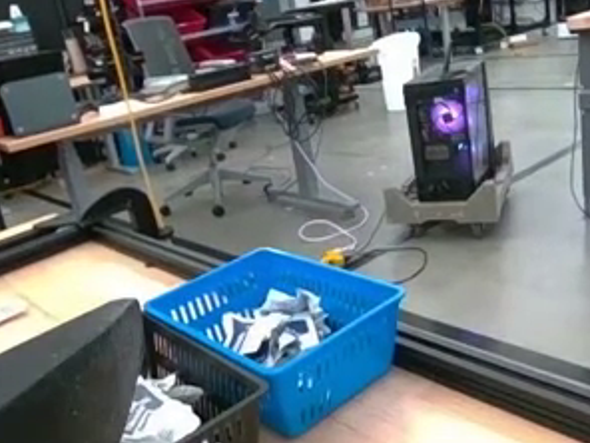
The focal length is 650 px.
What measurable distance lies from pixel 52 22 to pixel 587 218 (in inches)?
113.66

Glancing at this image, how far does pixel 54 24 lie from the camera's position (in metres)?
3.544

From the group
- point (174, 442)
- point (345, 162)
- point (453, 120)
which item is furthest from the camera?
point (345, 162)

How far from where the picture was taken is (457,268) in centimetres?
214.2

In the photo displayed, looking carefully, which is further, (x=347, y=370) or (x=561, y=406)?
(x=347, y=370)

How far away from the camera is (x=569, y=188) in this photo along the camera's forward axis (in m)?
2.643

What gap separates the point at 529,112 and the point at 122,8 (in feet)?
7.648

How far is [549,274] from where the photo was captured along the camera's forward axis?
2014mm

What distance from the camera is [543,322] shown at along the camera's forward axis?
176.7cm

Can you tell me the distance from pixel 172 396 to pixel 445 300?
1.652m

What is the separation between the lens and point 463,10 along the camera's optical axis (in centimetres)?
419.9

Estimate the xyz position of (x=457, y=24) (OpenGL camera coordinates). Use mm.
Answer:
(1079, 1301, -4226)

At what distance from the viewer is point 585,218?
2.350 m

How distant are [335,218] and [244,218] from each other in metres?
0.451

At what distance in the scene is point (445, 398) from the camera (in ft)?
1.300

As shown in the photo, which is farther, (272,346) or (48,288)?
(48,288)

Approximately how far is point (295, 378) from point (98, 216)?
582 millimetres

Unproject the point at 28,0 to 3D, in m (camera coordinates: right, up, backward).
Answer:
(-1.423, 1.180, -3.454)

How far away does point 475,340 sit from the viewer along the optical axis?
430mm

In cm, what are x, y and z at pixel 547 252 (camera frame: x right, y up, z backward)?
(84.7, -10.3, -214.6)

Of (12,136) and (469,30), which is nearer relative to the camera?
(12,136)

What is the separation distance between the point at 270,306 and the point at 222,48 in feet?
10.035

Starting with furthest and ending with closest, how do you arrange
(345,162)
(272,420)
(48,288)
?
(345,162)
(48,288)
(272,420)
